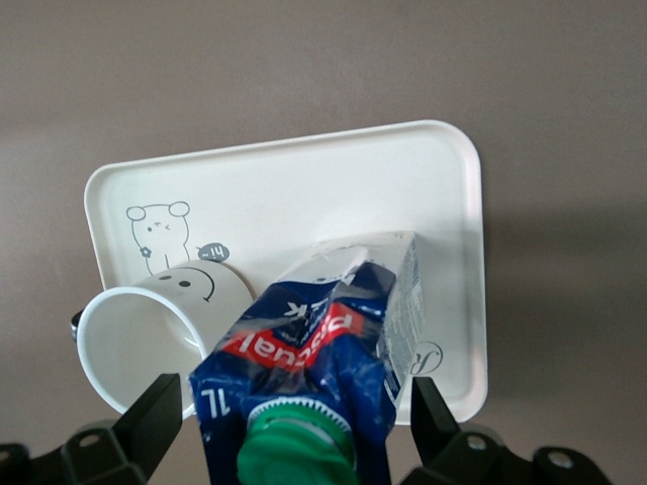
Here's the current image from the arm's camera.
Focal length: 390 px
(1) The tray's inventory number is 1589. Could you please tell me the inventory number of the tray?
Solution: 1589
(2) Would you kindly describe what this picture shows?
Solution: A white cup lying on its side and a blue and white carton with a green cap are on a white tray with a cartoon drawing, with black gripper fingers at the bottom edge.
(3) What depth would a depth sensor at the camera report for the milk located at (312, 333) in inches? Just the number.
Solution: 5.2
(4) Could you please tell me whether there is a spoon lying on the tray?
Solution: No, there isn't.
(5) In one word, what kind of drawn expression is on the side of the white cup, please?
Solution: Smile
